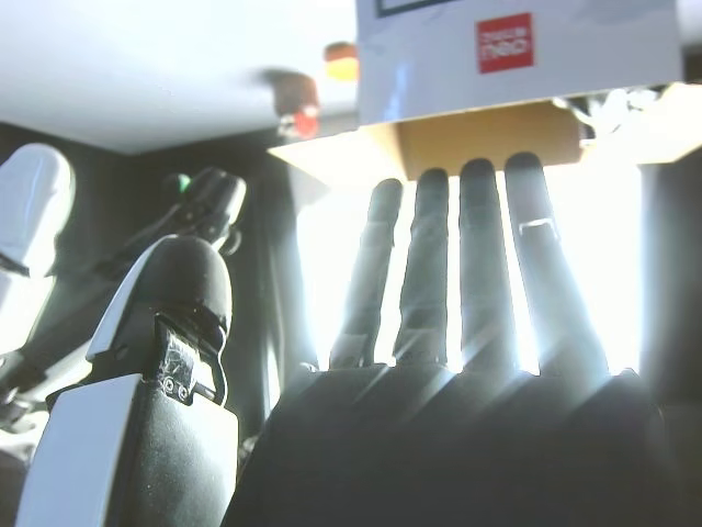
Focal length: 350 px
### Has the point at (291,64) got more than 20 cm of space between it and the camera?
yep

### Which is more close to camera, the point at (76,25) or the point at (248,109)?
the point at (76,25)

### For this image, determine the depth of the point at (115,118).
49.6 cm

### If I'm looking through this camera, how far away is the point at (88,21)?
30.6 cm

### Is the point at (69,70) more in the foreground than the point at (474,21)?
nope

